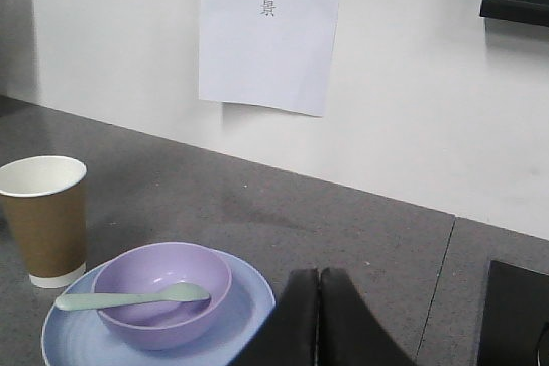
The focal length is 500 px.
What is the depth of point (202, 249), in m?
0.561
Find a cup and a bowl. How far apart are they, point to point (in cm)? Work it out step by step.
Cup: at (53, 216), depth ~ 50.7 cm
Bowl: at (145, 269), depth ~ 55.2 cm
Offset across the image ~ 9.9 cm
Depth offset = 55.2 - 50.7 = 4.5 cm
Total distance = sqrt(offset across the image**2 + depth offset**2) = sqrt(9.9**2 + 4.5**2) = 10.9 cm
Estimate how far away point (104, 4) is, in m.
0.861
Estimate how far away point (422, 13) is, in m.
0.678
